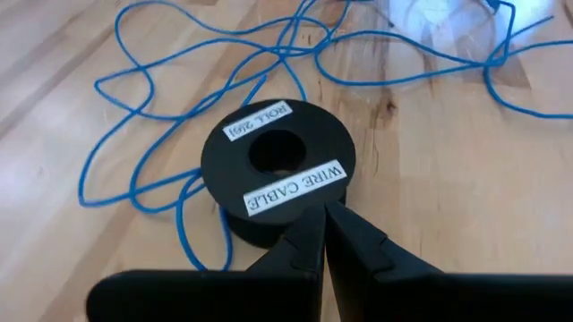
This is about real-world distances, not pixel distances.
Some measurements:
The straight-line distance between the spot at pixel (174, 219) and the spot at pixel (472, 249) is 0.15 m.
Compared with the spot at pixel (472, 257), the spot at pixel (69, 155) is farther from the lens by 0.04 m.
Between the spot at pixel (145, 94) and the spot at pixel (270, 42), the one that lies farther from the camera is the spot at pixel (270, 42).
